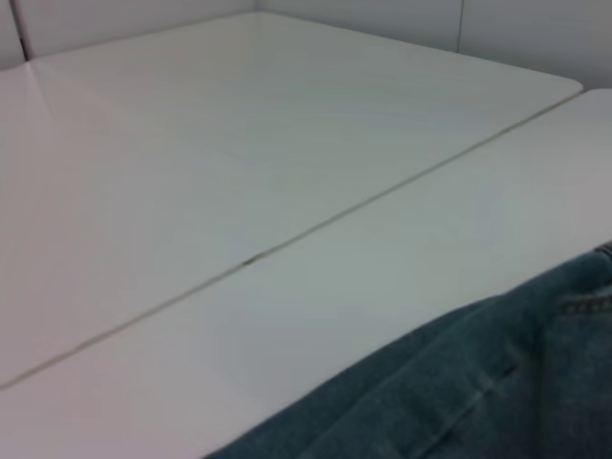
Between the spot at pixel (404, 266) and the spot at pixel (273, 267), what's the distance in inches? Roughly 3.3 in in a straight line.
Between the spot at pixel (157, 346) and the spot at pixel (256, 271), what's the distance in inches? Roughly 3.3 in in a straight line.
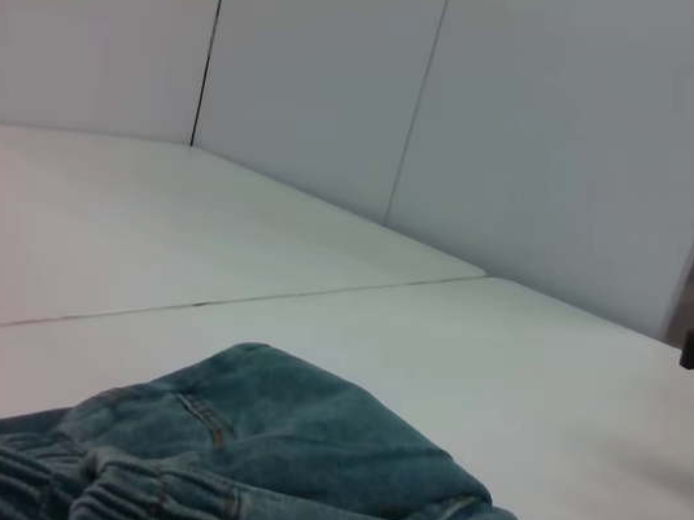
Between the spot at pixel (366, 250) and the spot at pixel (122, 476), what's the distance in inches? Roughly 28.1 in in a straight line.
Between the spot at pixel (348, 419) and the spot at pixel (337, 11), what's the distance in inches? Roughly 33.8 in in a straight line.
